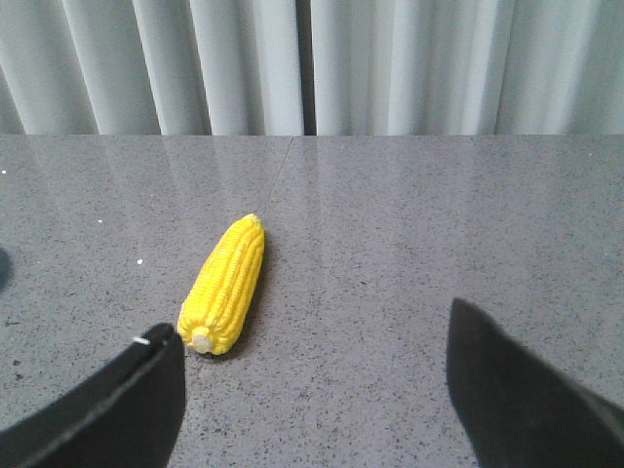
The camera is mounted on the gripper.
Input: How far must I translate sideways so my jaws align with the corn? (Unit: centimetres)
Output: 7.6 cm left
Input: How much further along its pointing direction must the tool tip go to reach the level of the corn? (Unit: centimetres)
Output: 21.6 cm
